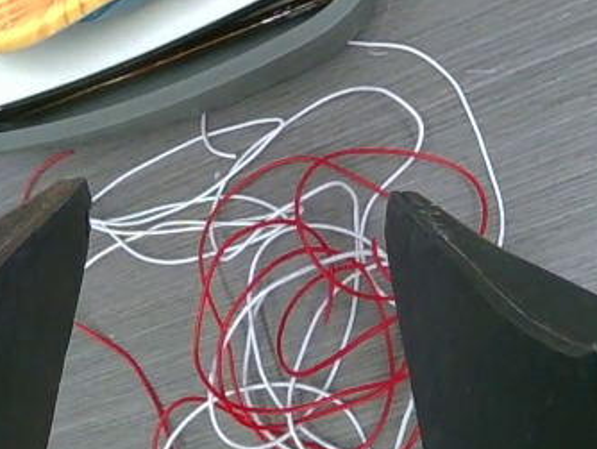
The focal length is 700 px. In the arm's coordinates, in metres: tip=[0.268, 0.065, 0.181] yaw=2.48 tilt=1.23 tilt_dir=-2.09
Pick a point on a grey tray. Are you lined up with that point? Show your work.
Grey tray: pixel (211, 79)
Where the gripper would land if lowered straight down: (384, 288)
Error right in the picture: about -0.051 m
Error up in the picture: about 0.077 m
Picture right, in the arm's axes = (cos(yaw), sin(yaw)) = (cos(2.48), sin(2.48)) = (-0.789, 0.614)
Picture up, in the arm's axes = (-sin(yaw), cos(yaw)) = (-0.614, -0.789)
Move = error right * picture right + error up * picture up = -0.051 * (-0.789, 0.614) + 0.077 * (-0.614, -0.789) = (-0.007, -0.092) m
New position = tip + move = (0.268, 0.065) + (-0.007, -0.092) = (0.261, -0.027) m
Distance to move = sqrt((-0.007)^2 + (-0.092)^2) = 0.092 m
Lined up (within 0.02 m)? 0.092 >= 0.02, so no
